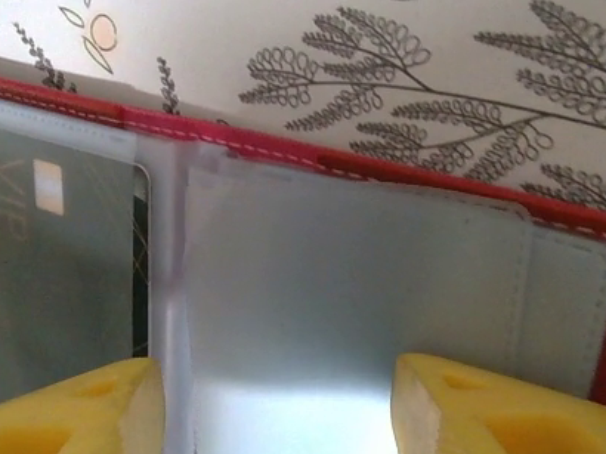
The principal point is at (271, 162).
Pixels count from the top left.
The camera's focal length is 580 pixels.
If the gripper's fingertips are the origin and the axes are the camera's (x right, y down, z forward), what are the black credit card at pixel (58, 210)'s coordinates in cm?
(-4.6, -2.5, 2.8)

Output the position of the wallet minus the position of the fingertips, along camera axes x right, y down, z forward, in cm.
(-0.1, -1.8, 0.8)

